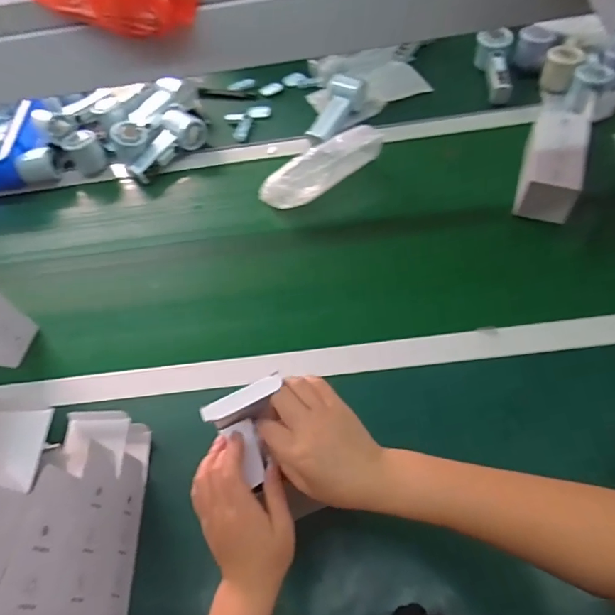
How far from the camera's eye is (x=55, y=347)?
0.715 m

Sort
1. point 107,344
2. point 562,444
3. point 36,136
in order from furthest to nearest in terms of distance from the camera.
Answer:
1. point 36,136
2. point 107,344
3. point 562,444

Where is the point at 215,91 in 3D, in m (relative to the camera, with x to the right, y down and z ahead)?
(-0.192, -0.450, 0.994)

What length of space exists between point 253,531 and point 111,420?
0.825ft

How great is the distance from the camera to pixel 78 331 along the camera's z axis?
72.4cm

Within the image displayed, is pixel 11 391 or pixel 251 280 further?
pixel 251 280

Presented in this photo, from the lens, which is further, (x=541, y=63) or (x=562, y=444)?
(x=541, y=63)

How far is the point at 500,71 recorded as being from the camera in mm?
871

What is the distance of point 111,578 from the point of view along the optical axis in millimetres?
486

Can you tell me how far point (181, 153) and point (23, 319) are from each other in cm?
40.9

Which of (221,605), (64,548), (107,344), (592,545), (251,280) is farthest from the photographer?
(251,280)

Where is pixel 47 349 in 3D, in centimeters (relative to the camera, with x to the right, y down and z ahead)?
(-38.9, 6.2, 71.2)

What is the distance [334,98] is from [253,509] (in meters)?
0.759

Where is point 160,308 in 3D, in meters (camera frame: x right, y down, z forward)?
(-0.232, 0.002, 0.754)

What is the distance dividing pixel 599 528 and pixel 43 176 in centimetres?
96.3

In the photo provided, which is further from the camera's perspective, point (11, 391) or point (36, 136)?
point (36, 136)

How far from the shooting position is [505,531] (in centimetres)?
33.1

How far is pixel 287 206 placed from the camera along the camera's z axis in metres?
0.792

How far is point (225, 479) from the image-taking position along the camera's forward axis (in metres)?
0.376

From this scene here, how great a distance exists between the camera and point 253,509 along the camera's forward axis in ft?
1.249

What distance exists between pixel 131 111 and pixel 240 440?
0.776m

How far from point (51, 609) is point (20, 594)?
0.046 m

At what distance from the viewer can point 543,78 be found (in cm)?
89.9
